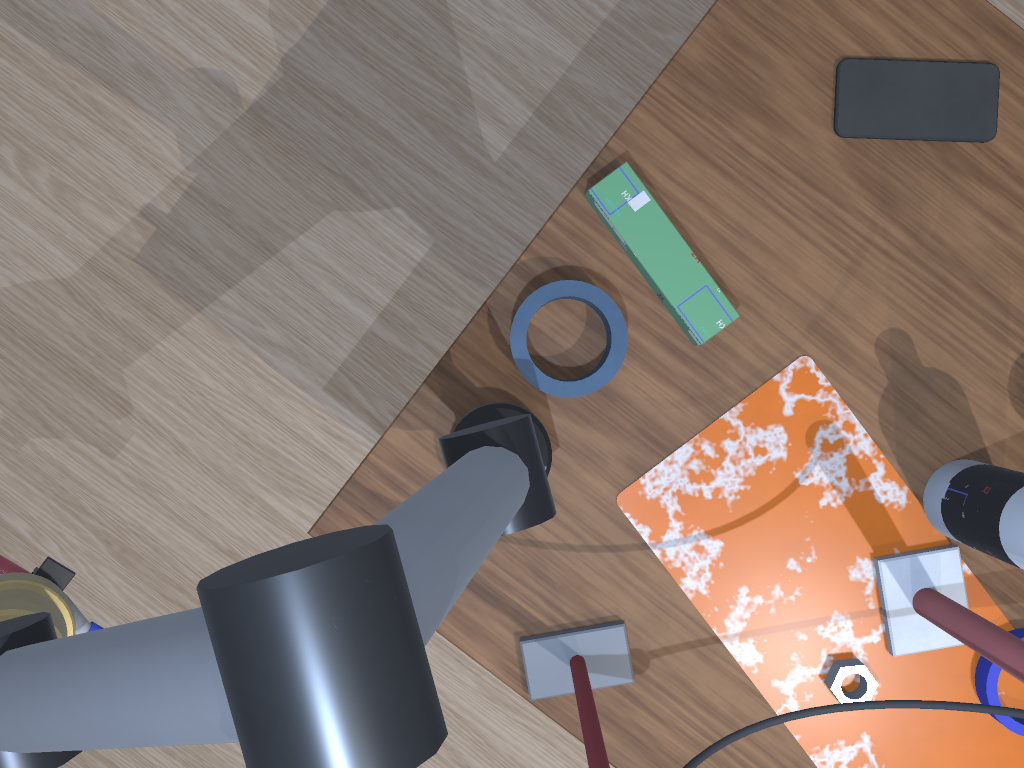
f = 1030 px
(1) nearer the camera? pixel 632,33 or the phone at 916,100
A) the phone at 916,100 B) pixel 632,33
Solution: A
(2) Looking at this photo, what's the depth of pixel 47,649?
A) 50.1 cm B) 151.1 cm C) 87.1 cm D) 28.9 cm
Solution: A
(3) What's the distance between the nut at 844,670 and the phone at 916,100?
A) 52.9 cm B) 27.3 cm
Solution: A
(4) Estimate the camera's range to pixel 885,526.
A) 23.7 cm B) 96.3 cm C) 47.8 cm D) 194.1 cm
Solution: B
